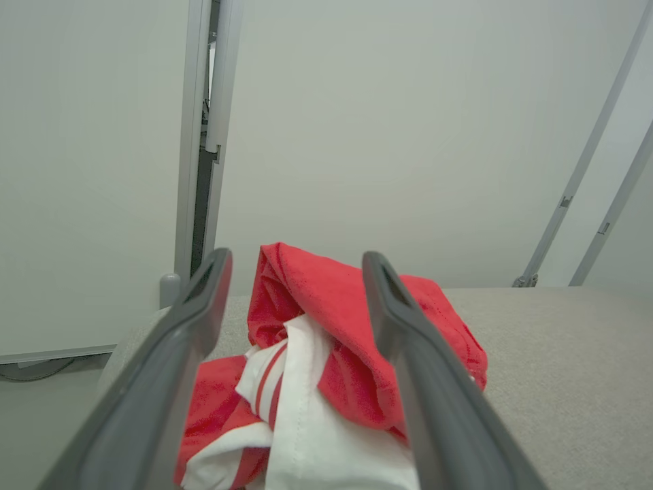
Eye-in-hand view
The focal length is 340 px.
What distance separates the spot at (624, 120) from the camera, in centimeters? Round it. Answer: It's 97cm away.
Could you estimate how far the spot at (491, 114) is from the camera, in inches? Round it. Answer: Approximately 32in.
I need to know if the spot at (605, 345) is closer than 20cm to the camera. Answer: no
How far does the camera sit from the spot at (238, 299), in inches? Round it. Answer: Close to 17in.
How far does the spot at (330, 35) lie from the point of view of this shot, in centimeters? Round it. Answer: I'd estimate 57cm.
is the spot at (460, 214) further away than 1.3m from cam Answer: no
